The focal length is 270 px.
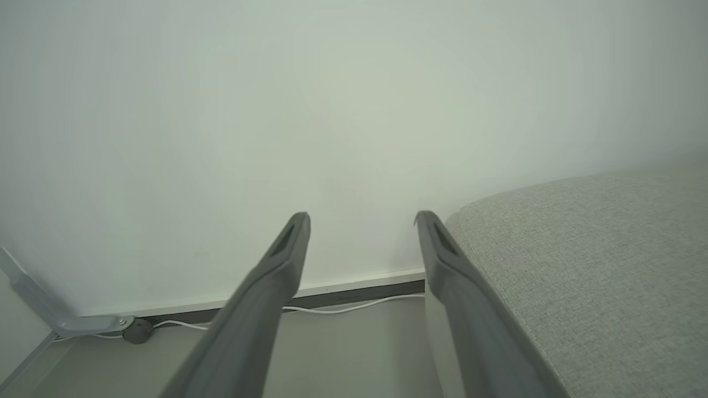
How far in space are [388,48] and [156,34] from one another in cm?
31.2

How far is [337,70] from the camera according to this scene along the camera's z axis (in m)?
0.39

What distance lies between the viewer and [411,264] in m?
0.57

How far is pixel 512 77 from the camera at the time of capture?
1.306ft

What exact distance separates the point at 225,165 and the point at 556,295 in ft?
1.49

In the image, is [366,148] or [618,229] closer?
[618,229]

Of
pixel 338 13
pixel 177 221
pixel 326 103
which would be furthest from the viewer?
pixel 177 221

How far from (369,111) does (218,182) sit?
27.7 cm

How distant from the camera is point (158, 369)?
0.53 metres

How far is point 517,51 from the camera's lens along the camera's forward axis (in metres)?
0.38

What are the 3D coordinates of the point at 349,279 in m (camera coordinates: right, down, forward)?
(-0.011, 0.177, 0.580)

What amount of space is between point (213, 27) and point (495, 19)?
376 mm

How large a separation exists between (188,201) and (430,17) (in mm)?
477

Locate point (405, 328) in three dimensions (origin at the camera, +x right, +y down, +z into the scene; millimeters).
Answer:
(97, 253, 524)

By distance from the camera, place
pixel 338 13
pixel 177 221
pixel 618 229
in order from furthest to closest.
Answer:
1. pixel 177 221
2. pixel 338 13
3. pixel 618 229

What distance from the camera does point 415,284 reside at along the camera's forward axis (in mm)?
578

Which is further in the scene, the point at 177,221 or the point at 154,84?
the point at 177,221

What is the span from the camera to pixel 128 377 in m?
0.52

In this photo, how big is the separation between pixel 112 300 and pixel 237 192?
414 millimetres

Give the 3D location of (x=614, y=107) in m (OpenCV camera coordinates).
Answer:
(0.412, -0.143, 0.418)

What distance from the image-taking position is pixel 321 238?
0.53 m

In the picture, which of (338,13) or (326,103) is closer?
(338,13)

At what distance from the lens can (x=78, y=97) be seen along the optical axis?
38.1 cm
